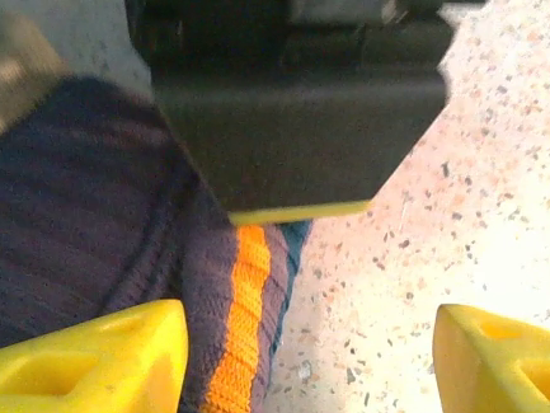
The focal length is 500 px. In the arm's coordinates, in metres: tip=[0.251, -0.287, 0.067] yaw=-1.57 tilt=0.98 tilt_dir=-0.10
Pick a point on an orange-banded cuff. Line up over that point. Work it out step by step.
Orange-banded cuff: at (236, 333)
Spot straight below the gripper: (279, 362)
Error right in the image ≈ -0.013 m
Error up in the image ≈ 0.002 m
Image right, in the arm's axes = (cos(yaw), sin(yaw)) = (cos(-1.57), sin(-1.57)) = (0.001, -1.000)
Image up, in the arm's axes = (-sin(yaw), cos(yaw)) = (1.000, 0.001)
Move = error right × image right + error up × image up = -0.013 × (0.001, -1.000) + 0.002 × (1.000, 0.001) = (0.002, 0.013) m
New position = tip + move = (0.251, -0.287) + (0.002, 0.013) = (0.253, -0.274) m
Length of the move = √(0.002² + 0.013²) = 0.013 m
Lined up before moving (within 0.02 m)? 0.013 < 0.02, so yes
